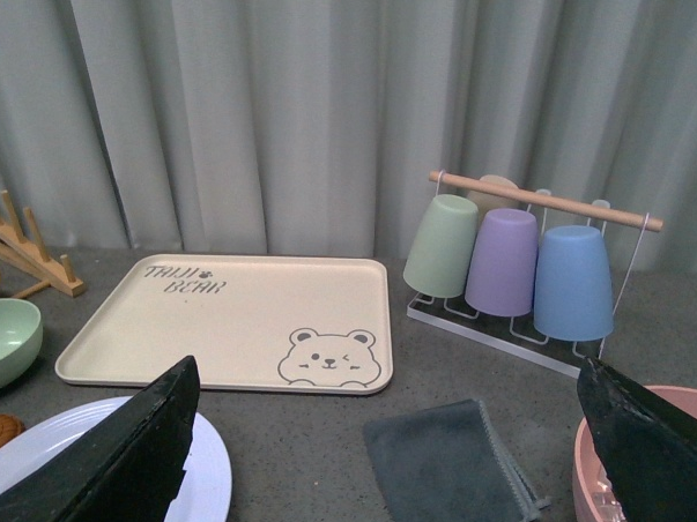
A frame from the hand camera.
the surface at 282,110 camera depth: 63.6 centimetres
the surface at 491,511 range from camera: 36.5 centimetres
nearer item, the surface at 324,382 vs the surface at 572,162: the surface at 324,382
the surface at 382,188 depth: 71.9 centimetres
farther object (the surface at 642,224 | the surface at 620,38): the surface at 620,38
